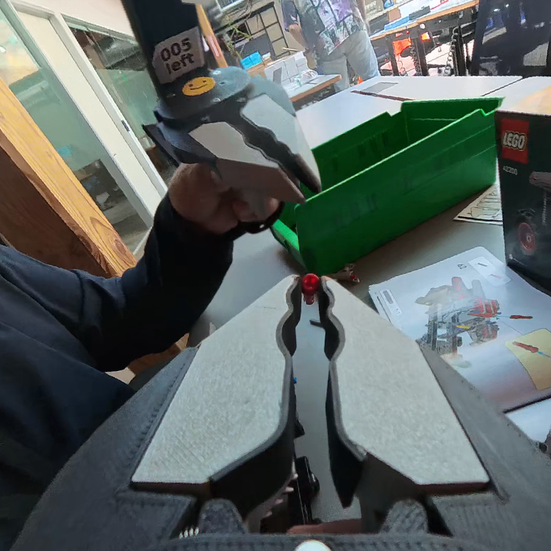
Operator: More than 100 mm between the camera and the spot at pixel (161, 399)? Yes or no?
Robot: No
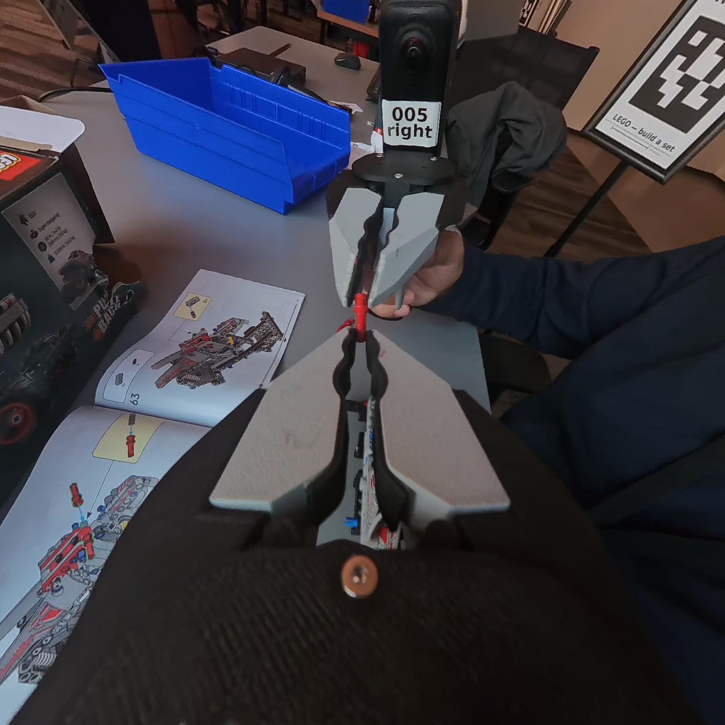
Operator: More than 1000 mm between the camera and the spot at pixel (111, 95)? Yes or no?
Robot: No
